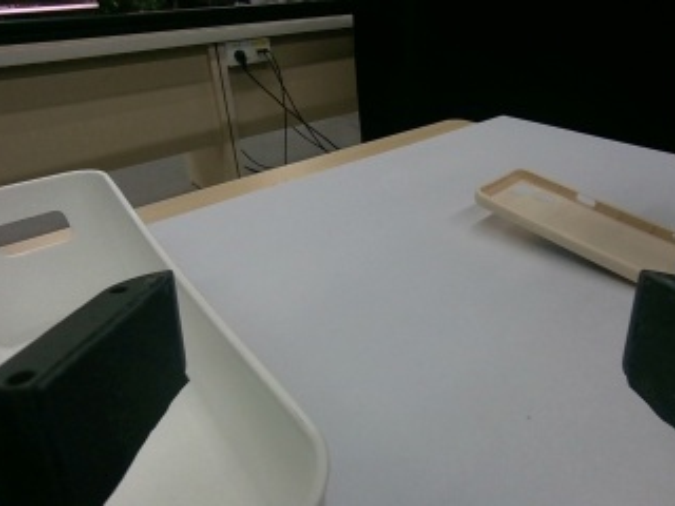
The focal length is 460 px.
1. how far between the spot at pixel (494, 342) and the spot at pixel (98, 441)
I need it in cm. Leave out the unit.
24.3
2. Find the distance between the spot at pixel (494, 342) and the camera. I need it in cm. Leave out the unit.
27.2
3. What's the distance from my viewpoint to the spot at pixel (98, 441)? I need it in cm. Leave out the unit.
6.9
